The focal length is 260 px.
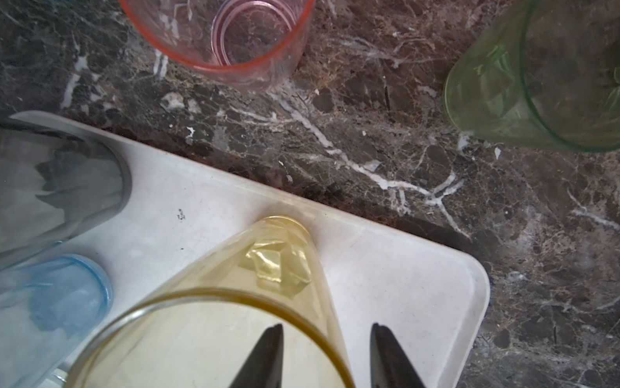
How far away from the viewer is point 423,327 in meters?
0.221

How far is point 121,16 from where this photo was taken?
7.63 inches

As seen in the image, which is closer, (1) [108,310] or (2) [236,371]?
(2) [236,371]

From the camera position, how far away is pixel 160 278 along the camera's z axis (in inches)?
8.53

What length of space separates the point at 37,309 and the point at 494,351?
1.108ft

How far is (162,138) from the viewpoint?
205mm

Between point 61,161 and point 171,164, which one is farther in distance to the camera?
point 171,164

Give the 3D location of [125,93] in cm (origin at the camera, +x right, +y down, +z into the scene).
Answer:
(-13.5, -6.9, 20.1)

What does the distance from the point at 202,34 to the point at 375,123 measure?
140 millimetres

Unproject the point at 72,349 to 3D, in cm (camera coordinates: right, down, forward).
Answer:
(-16.4, 10.1, 19.3)

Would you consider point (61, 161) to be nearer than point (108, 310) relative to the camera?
Yes

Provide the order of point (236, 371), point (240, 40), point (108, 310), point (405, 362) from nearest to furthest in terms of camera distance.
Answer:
1. point (405, 362)
2. point (236, 371)
3. point (240, 40)
4. point (108, 310)

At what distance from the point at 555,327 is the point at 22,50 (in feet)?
1.549

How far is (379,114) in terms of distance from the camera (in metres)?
0.201

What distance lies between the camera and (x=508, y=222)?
8.31 inches

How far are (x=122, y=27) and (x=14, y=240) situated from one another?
0.484 ft

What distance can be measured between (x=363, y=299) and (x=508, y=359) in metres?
0.148

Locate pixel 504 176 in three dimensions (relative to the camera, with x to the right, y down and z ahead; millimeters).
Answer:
(160, -14, 206)

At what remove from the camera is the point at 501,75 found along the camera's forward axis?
0.395ft

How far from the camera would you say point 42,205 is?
5.31 inches

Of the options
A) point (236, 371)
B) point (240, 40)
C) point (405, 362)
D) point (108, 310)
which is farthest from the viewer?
point (108, 310)

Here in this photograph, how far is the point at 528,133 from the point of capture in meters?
0.125

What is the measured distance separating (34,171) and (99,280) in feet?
0.365
